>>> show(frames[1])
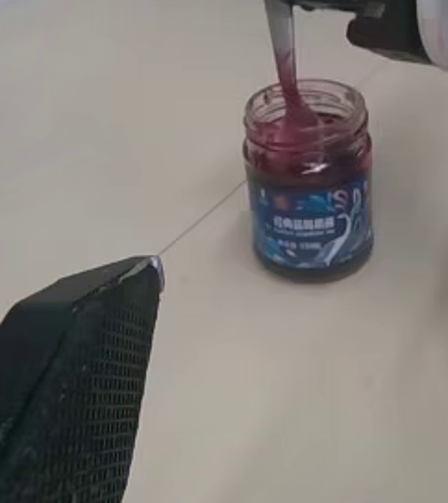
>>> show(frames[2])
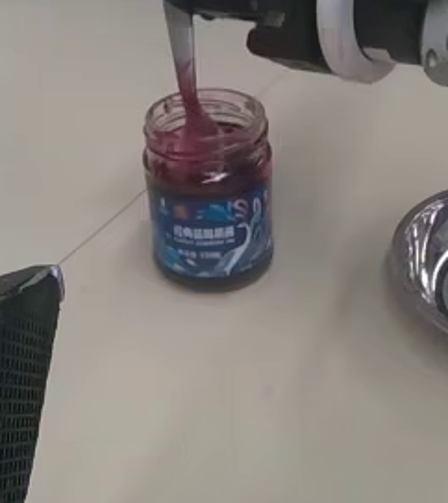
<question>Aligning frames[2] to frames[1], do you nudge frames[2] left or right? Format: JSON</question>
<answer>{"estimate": "right"}</answer>
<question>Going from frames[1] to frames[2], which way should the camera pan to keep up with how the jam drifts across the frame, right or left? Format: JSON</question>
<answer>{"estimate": "left"}</answer>
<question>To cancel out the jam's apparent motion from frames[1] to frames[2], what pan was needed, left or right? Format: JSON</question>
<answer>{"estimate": "left"}</answer>
